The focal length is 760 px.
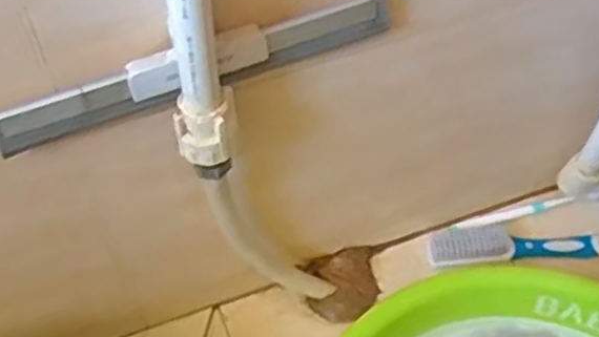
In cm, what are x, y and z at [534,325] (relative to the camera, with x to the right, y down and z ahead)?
(20.2, 13.6, 66.1)

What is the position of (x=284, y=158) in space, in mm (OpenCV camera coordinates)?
(-13, -9, 655)

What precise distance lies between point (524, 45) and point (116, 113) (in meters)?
0.36

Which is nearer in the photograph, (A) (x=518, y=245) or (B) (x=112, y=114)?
(B) (x=112, y=114)

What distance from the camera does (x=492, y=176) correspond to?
80.0 cm

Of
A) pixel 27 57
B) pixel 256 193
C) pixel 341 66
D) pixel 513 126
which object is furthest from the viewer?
pixel 513 126

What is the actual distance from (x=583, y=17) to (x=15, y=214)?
50.2 centimetres

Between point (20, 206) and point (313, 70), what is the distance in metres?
0.26

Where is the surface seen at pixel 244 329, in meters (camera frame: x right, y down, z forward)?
(-0.055, 0.161, 0.758)

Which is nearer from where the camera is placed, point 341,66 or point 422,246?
point 341,66

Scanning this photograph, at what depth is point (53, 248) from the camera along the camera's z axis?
65.3 cm

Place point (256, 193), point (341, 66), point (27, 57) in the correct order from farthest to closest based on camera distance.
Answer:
point (256, 193) > point (341, 66) > point (27, 57)

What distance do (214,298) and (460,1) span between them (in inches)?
14.91

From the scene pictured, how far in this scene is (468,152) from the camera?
2.511 feet

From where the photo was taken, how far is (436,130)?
728 mm

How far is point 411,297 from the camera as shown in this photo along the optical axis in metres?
0.63

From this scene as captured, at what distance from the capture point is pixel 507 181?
81.3 cm

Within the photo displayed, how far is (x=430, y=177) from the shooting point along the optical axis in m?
0.77

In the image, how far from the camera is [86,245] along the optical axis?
657 millimetres

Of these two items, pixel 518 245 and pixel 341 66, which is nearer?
pixel 341 66

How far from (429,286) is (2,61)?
37.2cm

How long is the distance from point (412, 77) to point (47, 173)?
0.31 metres

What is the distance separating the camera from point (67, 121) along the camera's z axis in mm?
525
